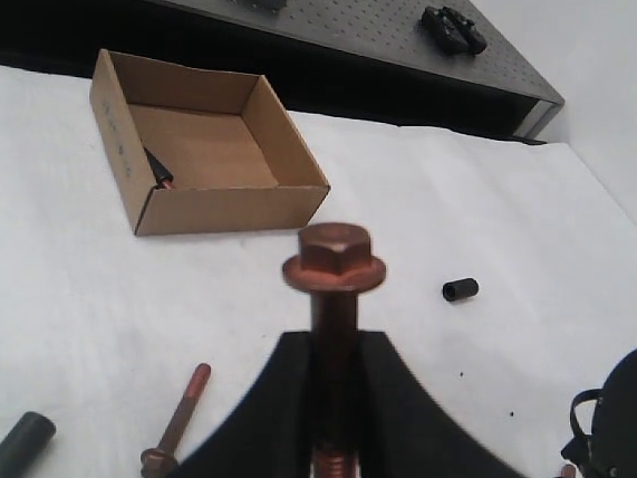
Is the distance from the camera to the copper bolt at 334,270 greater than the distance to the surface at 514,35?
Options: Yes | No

No

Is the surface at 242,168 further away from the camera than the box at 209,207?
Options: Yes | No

Yes

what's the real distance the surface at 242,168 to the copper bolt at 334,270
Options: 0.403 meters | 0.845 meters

0.403 meters

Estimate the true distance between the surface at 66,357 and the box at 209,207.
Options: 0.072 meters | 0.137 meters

0.137 meters

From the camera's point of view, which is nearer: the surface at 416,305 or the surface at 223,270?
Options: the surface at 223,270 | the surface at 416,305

the surface at 223,270

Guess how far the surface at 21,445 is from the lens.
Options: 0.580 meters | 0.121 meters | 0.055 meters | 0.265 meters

0.265 meters

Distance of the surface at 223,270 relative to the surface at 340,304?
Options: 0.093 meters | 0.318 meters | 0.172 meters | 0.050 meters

0.318 meters

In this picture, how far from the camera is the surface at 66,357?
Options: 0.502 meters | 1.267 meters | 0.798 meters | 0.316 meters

0.316 meters

